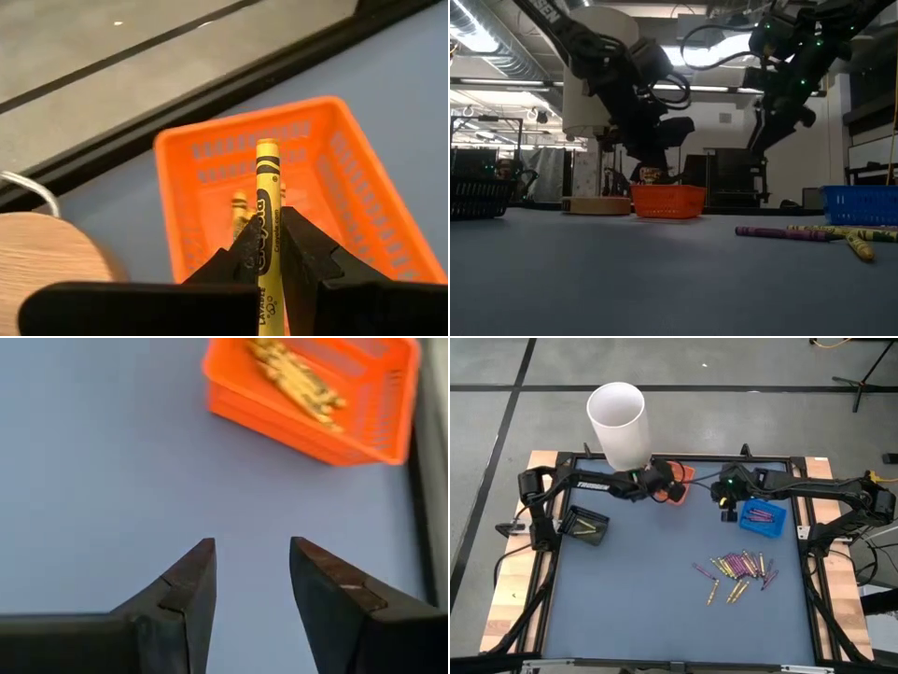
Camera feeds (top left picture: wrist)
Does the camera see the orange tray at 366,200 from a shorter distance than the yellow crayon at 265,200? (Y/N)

N

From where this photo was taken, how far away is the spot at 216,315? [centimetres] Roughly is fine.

Approximately 3 centimetres.

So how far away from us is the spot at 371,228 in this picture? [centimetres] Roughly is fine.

That's 16 centimetres.

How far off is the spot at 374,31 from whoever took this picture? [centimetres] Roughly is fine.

Maybe 29 centimetres.

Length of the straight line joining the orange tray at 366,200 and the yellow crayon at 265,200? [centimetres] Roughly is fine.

It's about 9 centimetres.

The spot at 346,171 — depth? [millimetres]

Maybe 177 millimetres.

